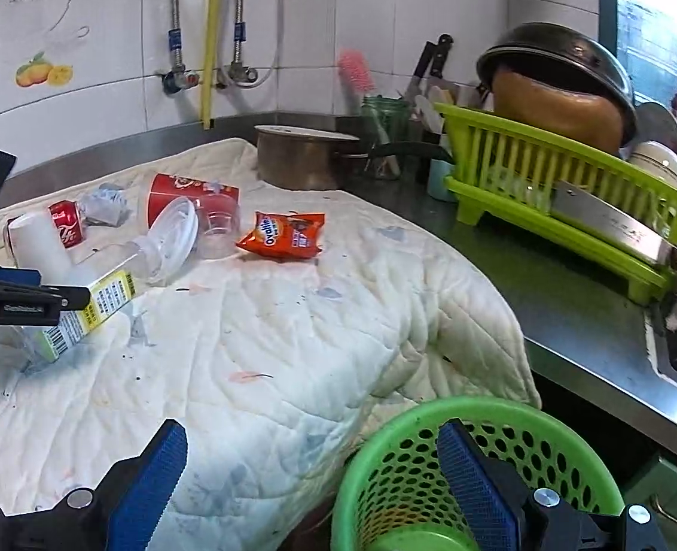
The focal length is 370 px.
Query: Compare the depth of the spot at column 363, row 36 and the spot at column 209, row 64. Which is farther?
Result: The spot at column 363, row 36 lies farther out.
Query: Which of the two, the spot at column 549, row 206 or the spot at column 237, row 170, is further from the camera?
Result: The spot at column 237, row 170 is farther.
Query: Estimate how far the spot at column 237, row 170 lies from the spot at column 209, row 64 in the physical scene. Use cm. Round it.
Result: 23 cm or so.
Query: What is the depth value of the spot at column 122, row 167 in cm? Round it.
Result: 54 cm or so.
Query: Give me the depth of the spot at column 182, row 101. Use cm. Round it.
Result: Looks like 61 cm.
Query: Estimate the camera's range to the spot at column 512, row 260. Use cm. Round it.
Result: About 46 cm from the camera.
